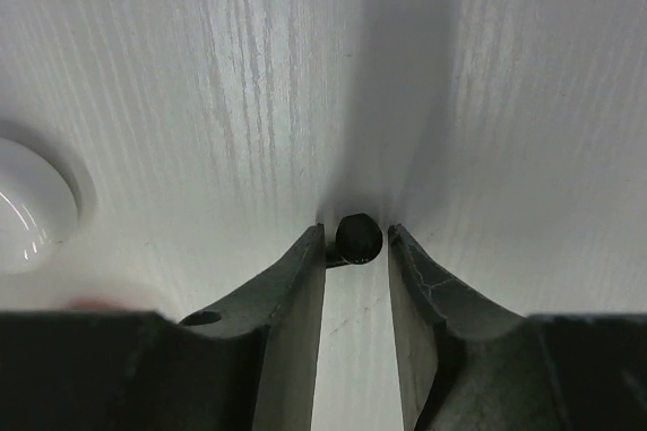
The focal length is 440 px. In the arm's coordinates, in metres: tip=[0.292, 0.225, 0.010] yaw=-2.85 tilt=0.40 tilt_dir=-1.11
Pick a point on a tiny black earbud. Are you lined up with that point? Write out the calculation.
Tiny black earbud: pixel (359, 236)
Spot straight below the gripper: (356, 234)
Gap right in the picture ≈ 0.001 m
Gap up in the picture ≈ 0.002 m
Picture right, in the arm's axes = (cos(yaw), sin(yaw)) = (cos(-2.85), sin(-2.85)) = (-0.958, -0.287)
Picture up, in the arm's axes = (-sin(yaw), cos(yaw)) = (0.287, -0.958)
Move = gap right × picture right + gap up × picture up = 0.001 × (-0.958, -0.287) + 0.002 × (0.287, -0.958) = (0.000, -0.002) m
New position = tip + move = (0.292, 0.225) + (0.000, -0.002) = (0.292, 0.223) m
Length of the move = √(0.000² + (-0.002)²) = 0.002 m
Lined up (within 0.02 m)? 0.002 < 0.02, so yes
